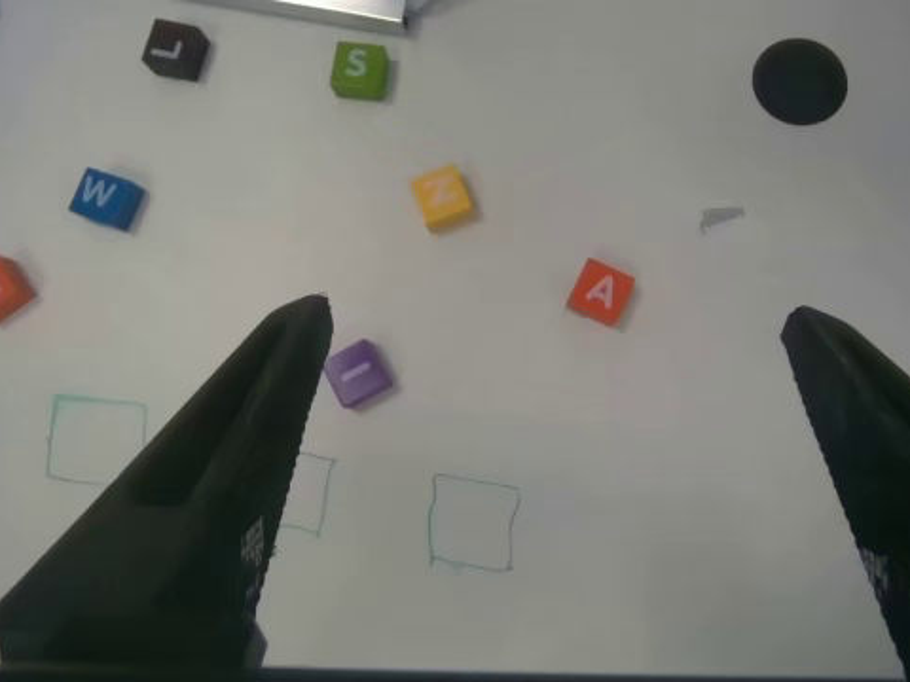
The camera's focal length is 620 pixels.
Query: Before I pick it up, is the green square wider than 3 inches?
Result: No
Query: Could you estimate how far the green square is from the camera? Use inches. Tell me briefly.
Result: About 14.7 inches.
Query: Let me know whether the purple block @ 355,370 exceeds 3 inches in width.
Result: No
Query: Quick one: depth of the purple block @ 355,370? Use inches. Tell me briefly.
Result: About 13.8 inches from the camera.
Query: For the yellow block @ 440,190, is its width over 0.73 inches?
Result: Yes
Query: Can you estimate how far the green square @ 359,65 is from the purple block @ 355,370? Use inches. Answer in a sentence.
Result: They're about 7.4 inches apart.
